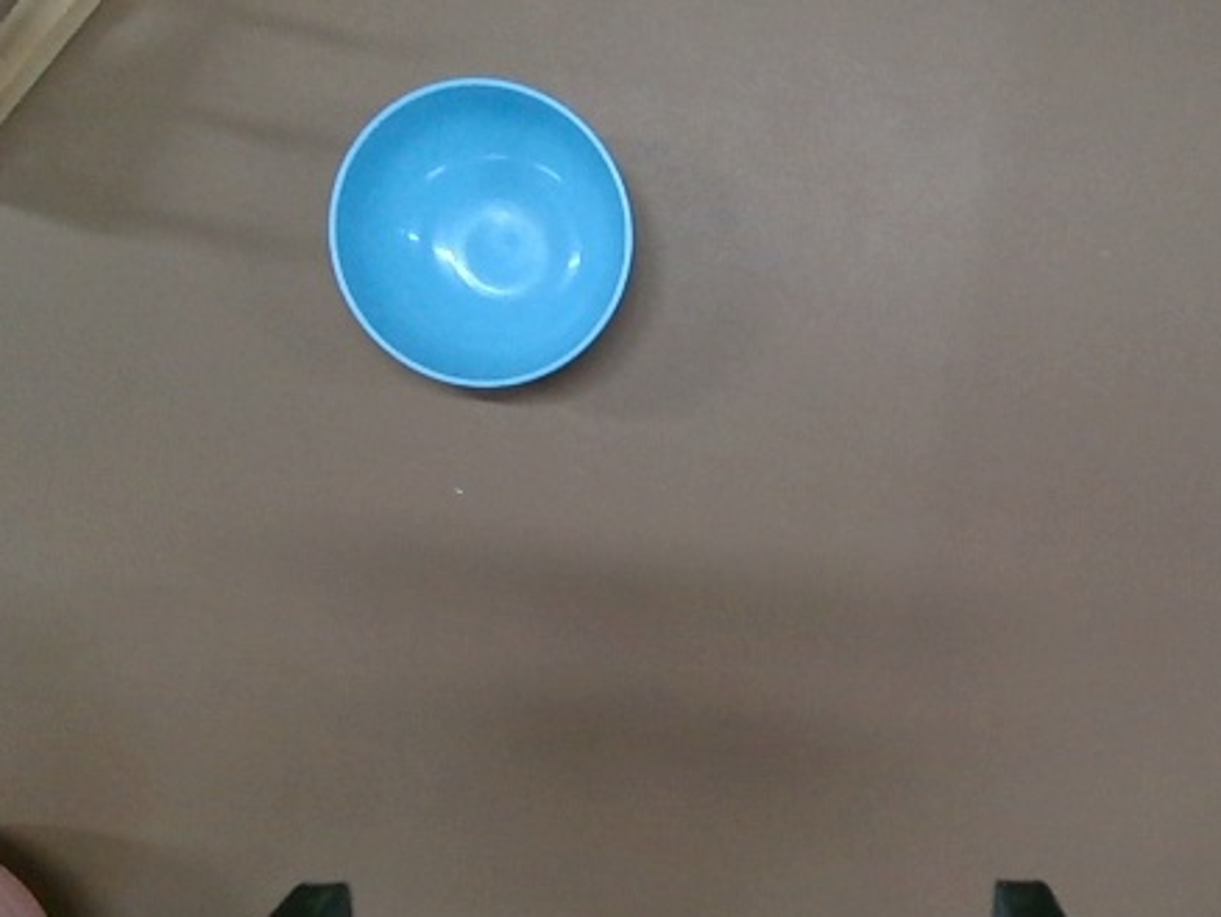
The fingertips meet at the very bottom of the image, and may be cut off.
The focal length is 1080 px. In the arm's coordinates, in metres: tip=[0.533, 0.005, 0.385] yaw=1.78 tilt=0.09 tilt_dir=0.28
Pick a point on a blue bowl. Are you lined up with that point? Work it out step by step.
Blue bowl: pixel (478, 221)
Going straight down, the gripper lands at: (720, 488)
Gap right in the image: about -0.112 m
Gap up in the image: about 0.133 m
Image right, in the arm's axes = (cos(yaw), sin(yaw)) = (cos(1.78), sin(1.78)) = (-0.208, 0.978)
Image up, in the arm's axes = (-sin(yaw), cos(yaw)) = (-0.978, -0.208)
Move = gap right * image right + gap up * image up = -0.112 * (-0.208, 0.978) + 0.133 * (-0.978, -0.208) = (-0.107, -0.137) m
Target = tip + move = (0.533, 0.005) + (-0.107, -0.137) = (0.426, -0.132) m
Length of the move = sqrt((-0.107)^2 + (-0.137)^2) = 0.174 m
Lined up (within 0.02 m)? 0.174 >= 0.02, so no
